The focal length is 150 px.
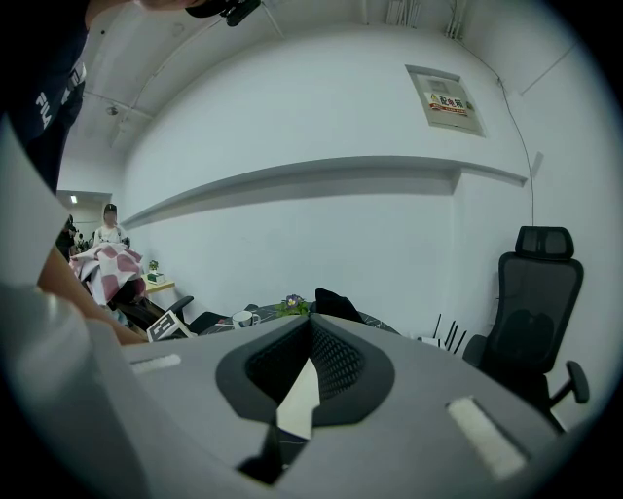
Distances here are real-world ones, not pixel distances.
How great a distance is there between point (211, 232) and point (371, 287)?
4.020ft

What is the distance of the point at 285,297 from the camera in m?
0.947

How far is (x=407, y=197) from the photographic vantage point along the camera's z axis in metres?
0.719

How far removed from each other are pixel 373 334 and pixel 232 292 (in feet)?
4.036

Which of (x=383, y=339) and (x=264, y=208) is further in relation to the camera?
(x=264, y=208)

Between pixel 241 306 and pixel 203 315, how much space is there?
0.331 m

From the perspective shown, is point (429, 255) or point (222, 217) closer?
point (429, 255)

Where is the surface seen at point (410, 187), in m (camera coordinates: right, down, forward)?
(0.549, -0.328, 0.708)

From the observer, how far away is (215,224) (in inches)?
40.14

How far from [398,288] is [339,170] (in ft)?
2.552

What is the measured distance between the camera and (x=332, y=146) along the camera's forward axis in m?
0.634

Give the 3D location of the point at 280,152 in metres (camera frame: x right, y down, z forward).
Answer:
(-0.169, -0.494, 0.693)

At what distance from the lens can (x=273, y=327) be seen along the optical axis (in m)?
0.086

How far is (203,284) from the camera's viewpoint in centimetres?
112.6

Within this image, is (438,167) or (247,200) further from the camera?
(247,200)

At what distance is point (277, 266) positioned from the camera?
0.933 meters

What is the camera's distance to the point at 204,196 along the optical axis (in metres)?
1.021

